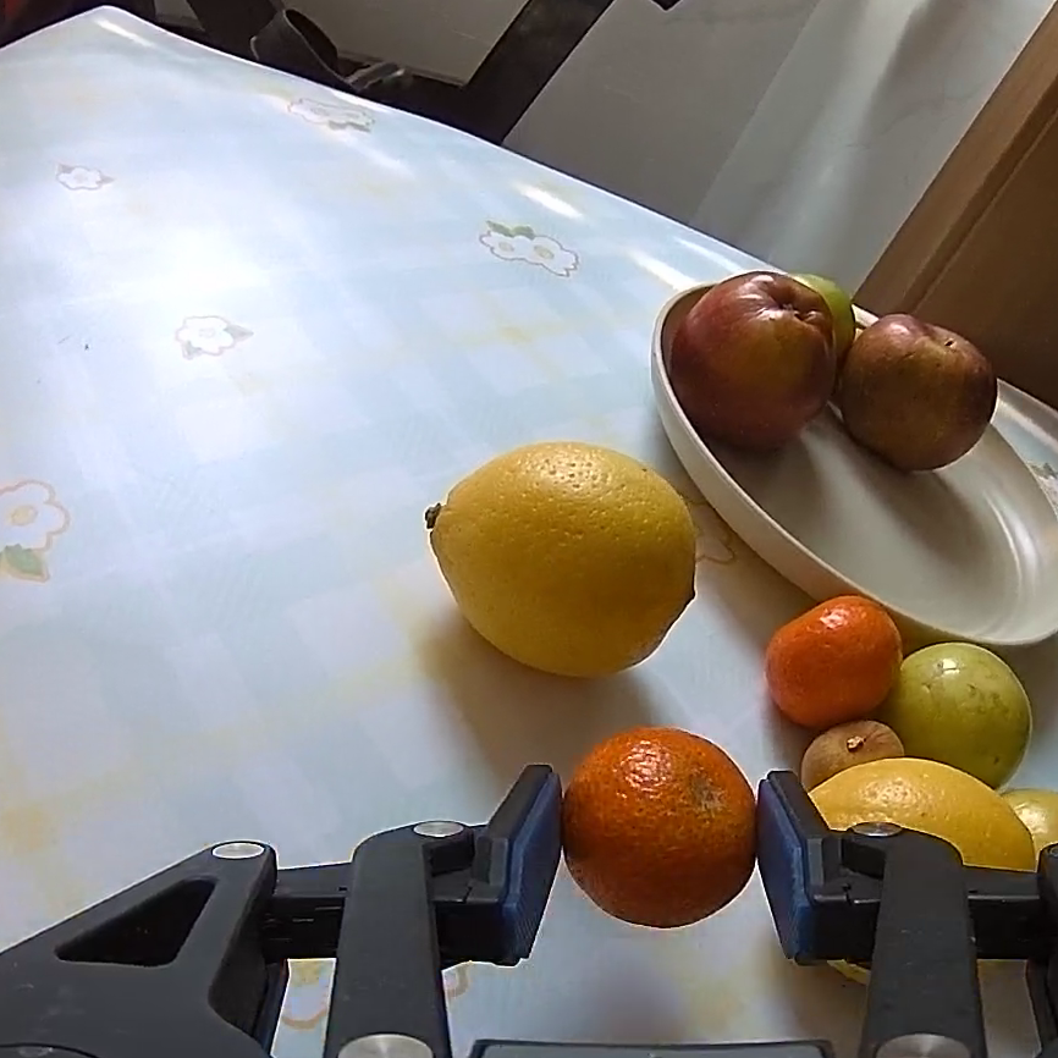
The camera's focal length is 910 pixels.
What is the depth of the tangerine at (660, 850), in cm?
15.0
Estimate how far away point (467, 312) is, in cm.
32.5
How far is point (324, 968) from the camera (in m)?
0.150
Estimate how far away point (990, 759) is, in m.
0.241
